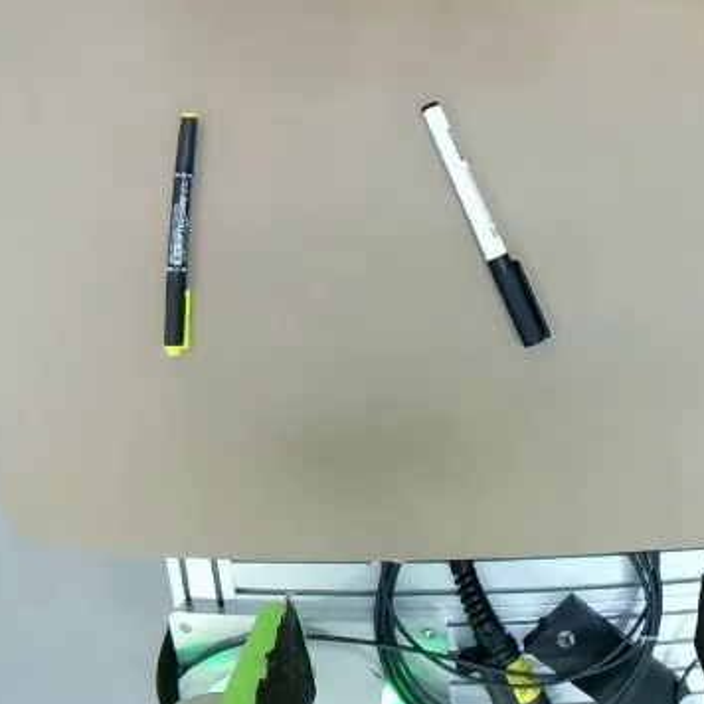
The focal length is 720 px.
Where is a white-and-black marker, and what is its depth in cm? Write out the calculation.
Location: (507, 269)
Endpoints: (433, 104), (538, 343)
Span in pixels = √((538 - 433)² + (343 - 104)²) = 261 px
Actual span ≈ 13.7 cm
Depth = focal length · actual span / span in pixels = 720 · 13.7 / 261 = 37.8 cm
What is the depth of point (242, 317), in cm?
38.0
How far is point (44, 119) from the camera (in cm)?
35.8
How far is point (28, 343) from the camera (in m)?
0.38
